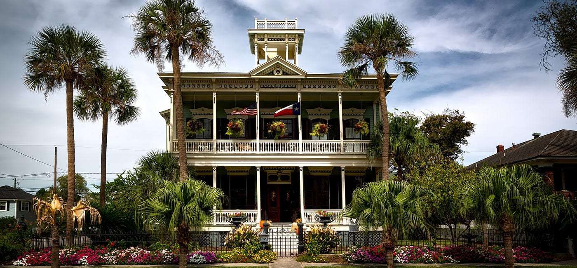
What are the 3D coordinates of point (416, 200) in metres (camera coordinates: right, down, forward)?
(3.80, 1.97, 12.84)

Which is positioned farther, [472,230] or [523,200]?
[472,230]

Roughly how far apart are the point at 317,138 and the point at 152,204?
13.7 meters

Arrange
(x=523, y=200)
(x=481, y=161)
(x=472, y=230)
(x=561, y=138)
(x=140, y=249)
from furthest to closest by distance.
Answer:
(x=481, y=161) → (x=561, y=138) → (x=472, y=230) → (x=140, y=249) → (x=523, y=200)

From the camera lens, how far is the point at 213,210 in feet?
45.9

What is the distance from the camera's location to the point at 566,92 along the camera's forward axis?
1695cm

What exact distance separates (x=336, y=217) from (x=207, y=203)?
10.4 m

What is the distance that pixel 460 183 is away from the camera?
1716cm

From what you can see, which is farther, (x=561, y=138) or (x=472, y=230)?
(x=561, y=138)

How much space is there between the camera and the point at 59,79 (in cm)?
1764

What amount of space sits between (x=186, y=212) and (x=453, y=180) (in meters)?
10.9

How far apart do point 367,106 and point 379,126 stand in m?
3.13

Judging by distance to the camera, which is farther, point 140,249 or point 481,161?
point 481,161

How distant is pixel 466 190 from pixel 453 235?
5106mm

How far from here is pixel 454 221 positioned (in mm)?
17969

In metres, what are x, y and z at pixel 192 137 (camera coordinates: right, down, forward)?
(-5.46, 0.22, 24.55)

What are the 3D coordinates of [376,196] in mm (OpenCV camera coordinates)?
(2598, 1844, 12773)

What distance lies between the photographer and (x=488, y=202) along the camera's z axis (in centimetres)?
1245

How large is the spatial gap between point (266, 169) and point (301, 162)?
2.85 metres

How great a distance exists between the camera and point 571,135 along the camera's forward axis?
75.9 ft

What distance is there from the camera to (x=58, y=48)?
17469mm

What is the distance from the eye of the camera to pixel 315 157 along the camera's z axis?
22.5 meters

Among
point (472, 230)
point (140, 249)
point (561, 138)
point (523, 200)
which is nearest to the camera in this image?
point (523, 200)
